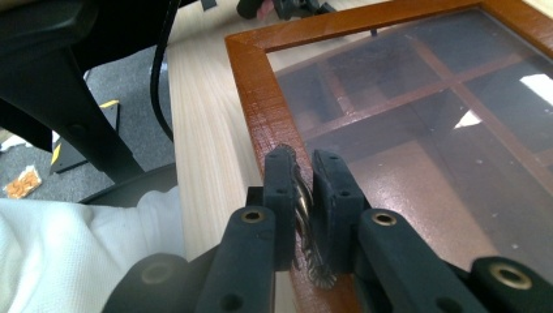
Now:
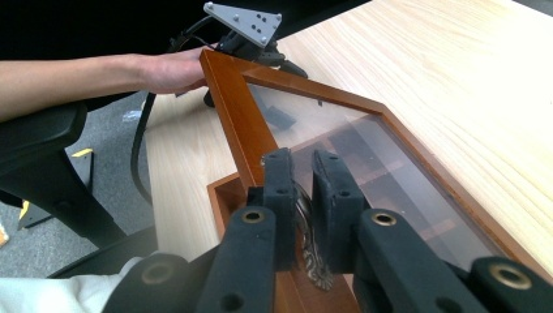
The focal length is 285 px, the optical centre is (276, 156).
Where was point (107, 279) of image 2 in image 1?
[122, 211]
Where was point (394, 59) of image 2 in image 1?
out of view
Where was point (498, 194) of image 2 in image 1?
out of view
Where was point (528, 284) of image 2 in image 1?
on the gripper
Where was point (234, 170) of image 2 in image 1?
hidden
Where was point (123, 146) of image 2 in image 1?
[148, 99]
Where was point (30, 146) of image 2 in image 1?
[28, 37]
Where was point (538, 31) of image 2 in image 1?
out of view
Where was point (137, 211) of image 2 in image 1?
[161, 163]
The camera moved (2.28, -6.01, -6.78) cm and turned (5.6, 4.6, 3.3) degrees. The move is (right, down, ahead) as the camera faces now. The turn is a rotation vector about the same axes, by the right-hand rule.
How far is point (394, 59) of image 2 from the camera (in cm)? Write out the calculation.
Same point in image 1: out of view, so can't triangulate
Depth by eye ≈ 41.8 cm
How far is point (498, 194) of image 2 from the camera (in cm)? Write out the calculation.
Same point in image 1: out of view, so can't triangulate
Depth by eye ≈ 27.4 cm
